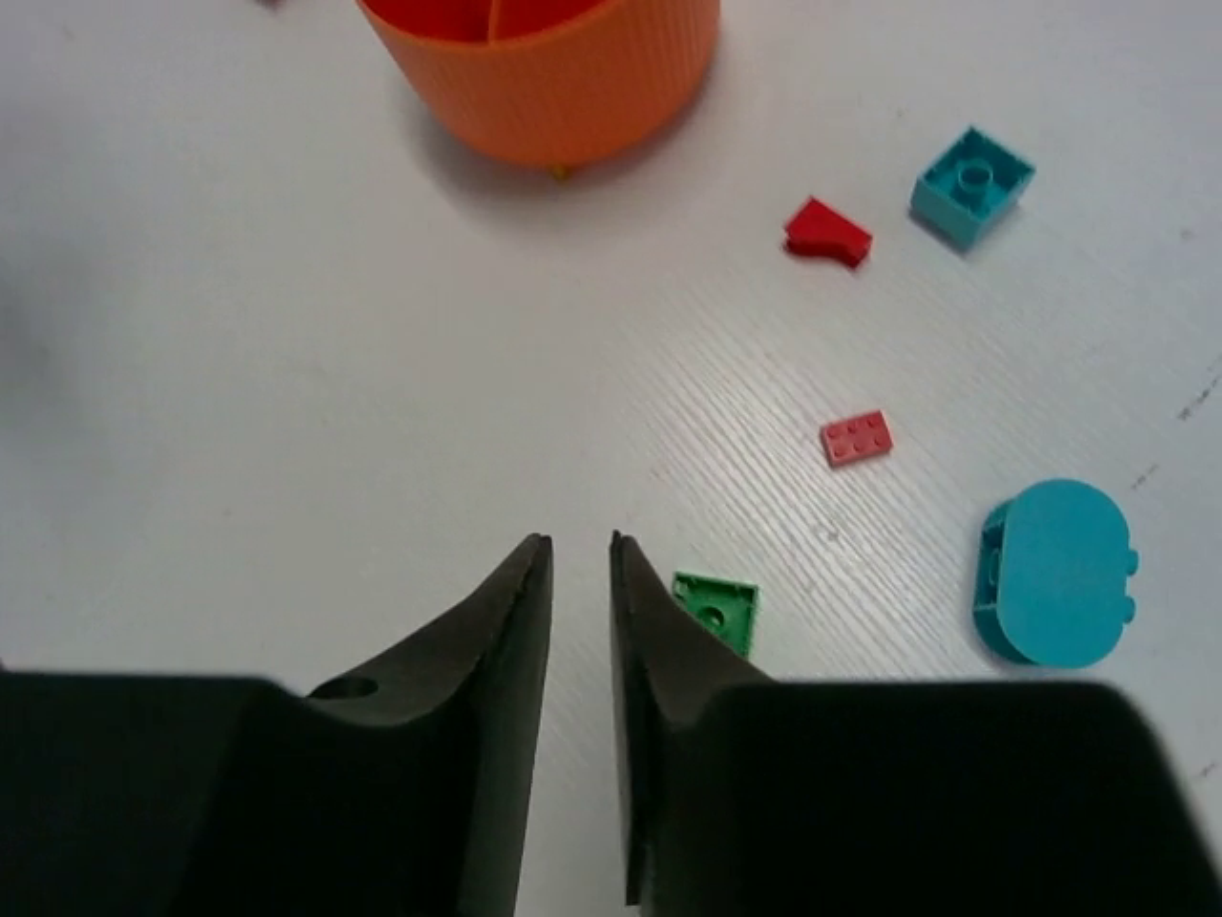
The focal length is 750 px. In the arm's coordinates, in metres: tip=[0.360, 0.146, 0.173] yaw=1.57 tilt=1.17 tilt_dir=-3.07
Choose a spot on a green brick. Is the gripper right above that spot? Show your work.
Green brick: pixel (718, 602)
Spot straight below the gripper: (668, 615)
Gap right in the picture ≈ 0.021 m
Gap up in the picture ≈ 0.003 m
Picture right, in the arm's axes = (cos(yaw), sin(yaw)) = (cos(1.57), sin(1.57)) = (0.001, 1.000)
Picture up, in the arm's axes = (-sin(yaw), cos(yaw)) = (-1.000, 0.001)
Move = gap right × picture right + gap up × picture up = 0.021 × (0.001, 1.000) + 0.003 × (-1.000, 0.001) = (-0.003, 0.021) m
New position = tip + move = (0.360, 0.146) + (-0.003, 0.021) = (0.357, 0.167) m
Length of the move = √((-0.003)² + 0.021²) = 0.021 m
Lined up (within 0.02 m)? 0.021 ≥ 0.02, so no
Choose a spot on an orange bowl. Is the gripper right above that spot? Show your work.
Orange bowl: pixel (537, 81)
Spot straight below the gripper: (668, 615)
Gap right in the picture ≈ -0.036 m
Gap up in the picture ≈ 0.189 m
Picture right, in the arm's axes = (cos(yaw), sin(yaw)) = (cos(1.57), sin(1.57)) = (0.001, 1.000)
Picture up, in the arm's axes = (-sin(yaw), cos(yaw)) = (-1.000, 0.001)
Move = gap right × picture right + gap up × picture up = -0.036 × (0.001, 1.000) + 0.189 × (-1.000, 0.001) = (-0.189, -0.036) m
New position = tip + move = (0.360, 0.146) + (-0.189, -0.036) = (0.171, 0.110) m
Length of the move = √((-0.189)² + (-0.036)²) = 0.192 m
Lined up (within 0.02 m)? 0.192 ≥ 0.02, so no
